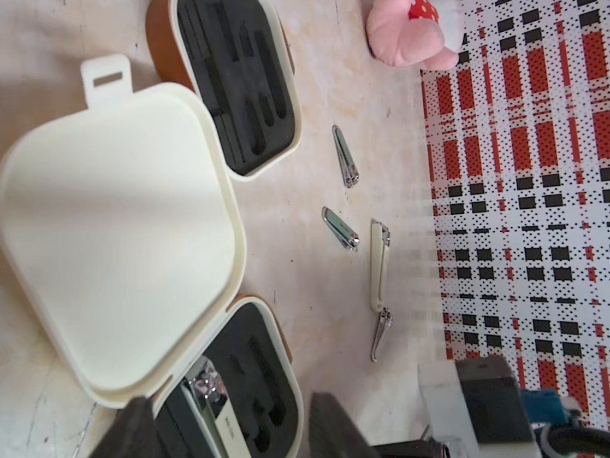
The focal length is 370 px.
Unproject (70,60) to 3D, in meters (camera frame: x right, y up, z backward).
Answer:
(-0.095, 0.065, -0.131)

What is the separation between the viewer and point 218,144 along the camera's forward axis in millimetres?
175

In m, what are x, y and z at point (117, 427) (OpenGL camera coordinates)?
(-0.041, -0.040, -0.076)

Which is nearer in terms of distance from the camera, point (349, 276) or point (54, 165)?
point (54, 165)

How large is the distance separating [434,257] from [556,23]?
393 mm

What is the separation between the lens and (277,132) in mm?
243

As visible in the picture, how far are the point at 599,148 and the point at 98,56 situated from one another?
0.719 metres

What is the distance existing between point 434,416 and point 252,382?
0.315ft

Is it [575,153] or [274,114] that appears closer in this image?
[274,114]

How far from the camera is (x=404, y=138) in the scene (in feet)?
1.852

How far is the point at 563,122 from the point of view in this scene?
26.03 inches

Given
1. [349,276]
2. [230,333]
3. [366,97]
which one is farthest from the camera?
[366,97]

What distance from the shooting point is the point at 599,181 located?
0.646 meters

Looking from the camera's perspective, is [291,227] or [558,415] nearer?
[558,415]

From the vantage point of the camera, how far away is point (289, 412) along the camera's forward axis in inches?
9.20

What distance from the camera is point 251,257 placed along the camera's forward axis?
0.765 ft

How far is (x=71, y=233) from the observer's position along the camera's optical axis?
0.367 ft

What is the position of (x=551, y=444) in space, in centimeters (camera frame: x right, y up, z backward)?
(11.6, -9.7, -21.5)

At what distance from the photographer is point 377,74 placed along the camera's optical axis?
0.474 m

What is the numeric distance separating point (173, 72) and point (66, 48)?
49 mm

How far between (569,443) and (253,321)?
0.523 ft

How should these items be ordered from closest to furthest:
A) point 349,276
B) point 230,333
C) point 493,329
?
point 230,333, point 349,276, point 493,329

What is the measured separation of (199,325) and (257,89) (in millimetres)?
139
